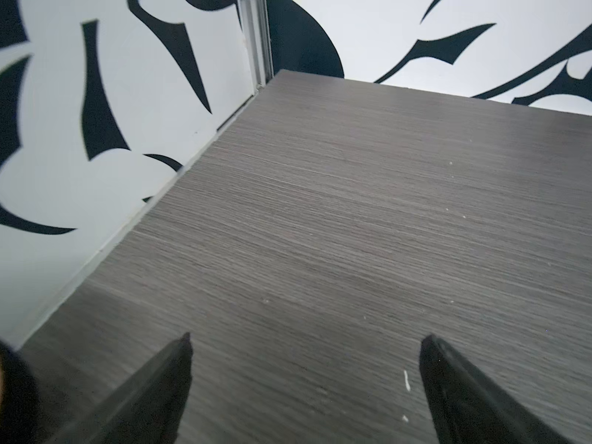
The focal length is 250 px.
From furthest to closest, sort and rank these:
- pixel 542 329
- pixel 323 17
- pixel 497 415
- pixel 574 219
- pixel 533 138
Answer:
1. pixel 323 17
2. pixel 533 138
3. pixel 574 219
4. pixel 542 329
5. pixel 497 415

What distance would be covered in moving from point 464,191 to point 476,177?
2.9cm

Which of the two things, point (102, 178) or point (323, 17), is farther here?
point (323, 17)

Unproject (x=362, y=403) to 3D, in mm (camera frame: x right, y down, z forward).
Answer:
(38, 98, 145)

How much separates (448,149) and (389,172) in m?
0.091

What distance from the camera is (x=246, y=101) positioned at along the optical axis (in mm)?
443

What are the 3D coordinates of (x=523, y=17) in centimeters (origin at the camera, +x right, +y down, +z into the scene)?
(29.4, -24.7, 30.6)

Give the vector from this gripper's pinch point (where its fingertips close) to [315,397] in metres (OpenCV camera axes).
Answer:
(0.010, 0.048, 0.051)

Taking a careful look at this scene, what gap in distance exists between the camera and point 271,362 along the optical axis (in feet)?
0.523

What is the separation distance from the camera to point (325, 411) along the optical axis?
0.143 m

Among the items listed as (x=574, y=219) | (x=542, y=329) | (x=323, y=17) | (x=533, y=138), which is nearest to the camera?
(x=542, y=329)

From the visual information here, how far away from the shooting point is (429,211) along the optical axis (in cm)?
23.3

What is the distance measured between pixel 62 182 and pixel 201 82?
0.684 ft

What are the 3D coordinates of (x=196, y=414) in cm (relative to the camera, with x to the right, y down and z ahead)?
(-5.6, 10.2, 14.4)

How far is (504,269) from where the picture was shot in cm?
19.3

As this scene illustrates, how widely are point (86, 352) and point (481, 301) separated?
0.273m

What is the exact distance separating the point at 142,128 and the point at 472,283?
0.353 metres

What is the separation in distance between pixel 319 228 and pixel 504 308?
0.146 m

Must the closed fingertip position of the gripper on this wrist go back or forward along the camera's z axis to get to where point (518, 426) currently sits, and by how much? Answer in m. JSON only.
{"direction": "back", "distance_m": 0.042}

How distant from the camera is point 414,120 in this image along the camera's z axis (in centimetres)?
33.7

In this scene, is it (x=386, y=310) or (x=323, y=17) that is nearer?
(x=386, y=310)

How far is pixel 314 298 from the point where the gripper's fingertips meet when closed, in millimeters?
89

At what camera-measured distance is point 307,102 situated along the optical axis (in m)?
0.379

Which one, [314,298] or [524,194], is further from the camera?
[524,194]

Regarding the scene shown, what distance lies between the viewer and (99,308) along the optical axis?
188 millimetres

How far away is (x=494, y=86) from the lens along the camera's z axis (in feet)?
1.191

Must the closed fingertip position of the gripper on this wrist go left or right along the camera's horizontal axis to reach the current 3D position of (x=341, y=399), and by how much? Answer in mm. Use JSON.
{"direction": "right", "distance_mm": 25}
